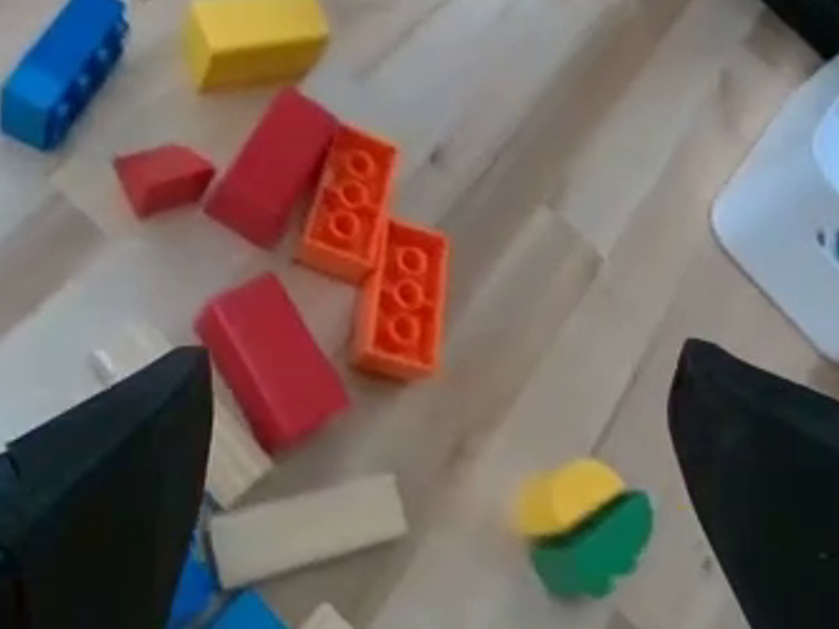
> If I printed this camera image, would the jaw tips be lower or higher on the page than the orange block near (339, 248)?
lower
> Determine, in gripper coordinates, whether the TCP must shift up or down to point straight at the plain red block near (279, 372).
down
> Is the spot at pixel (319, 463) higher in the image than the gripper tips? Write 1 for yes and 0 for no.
0
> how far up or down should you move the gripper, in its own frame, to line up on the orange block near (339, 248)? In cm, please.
down 6.6 centimetres
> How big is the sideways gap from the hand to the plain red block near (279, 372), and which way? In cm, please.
left 4.2 centimetres
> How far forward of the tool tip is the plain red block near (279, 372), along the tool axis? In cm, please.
around 17.5 centimetres
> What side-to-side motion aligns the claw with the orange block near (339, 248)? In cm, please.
left 2.0 centimetres
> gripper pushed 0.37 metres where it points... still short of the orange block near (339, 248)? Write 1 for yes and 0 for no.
0
